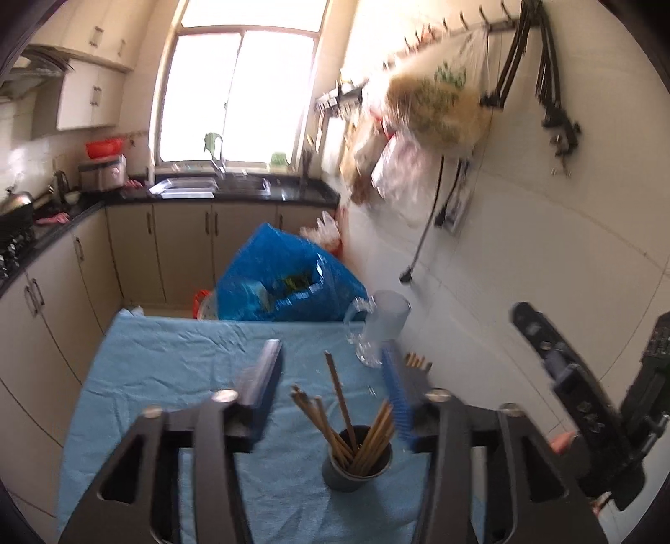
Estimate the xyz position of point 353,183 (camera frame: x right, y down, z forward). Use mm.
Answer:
(84, -391, 994)

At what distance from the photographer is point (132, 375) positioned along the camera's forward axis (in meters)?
0.364

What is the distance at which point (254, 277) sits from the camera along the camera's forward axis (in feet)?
2.595

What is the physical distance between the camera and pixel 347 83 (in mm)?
978

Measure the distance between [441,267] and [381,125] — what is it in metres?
0.480

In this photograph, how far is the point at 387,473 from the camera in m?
0.328

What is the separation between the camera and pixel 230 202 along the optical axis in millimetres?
1296

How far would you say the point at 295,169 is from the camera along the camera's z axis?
182.2 centimetres

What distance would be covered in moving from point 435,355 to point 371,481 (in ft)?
1.308

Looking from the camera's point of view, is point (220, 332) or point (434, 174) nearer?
point (220, 332)

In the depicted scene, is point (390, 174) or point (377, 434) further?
point (390, 174)

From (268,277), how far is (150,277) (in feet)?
3.656

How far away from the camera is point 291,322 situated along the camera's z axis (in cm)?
66.6

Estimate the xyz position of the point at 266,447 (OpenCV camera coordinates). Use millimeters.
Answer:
(-106, 268, 339)

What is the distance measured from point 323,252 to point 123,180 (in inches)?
54.59

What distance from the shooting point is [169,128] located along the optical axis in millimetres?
1437

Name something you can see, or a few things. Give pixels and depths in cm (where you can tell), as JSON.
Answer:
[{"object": "blue plastic bag", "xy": [284, 285], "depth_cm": 87.8}, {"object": "blue tablecloth", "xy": [175, 376], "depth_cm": 40.3}, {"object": "dark metal cup", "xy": [341, 478], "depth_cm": 26.2}, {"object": "sink", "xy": [188, 188], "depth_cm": 132.8}, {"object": "clear glass mug", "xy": [379, 330]}]
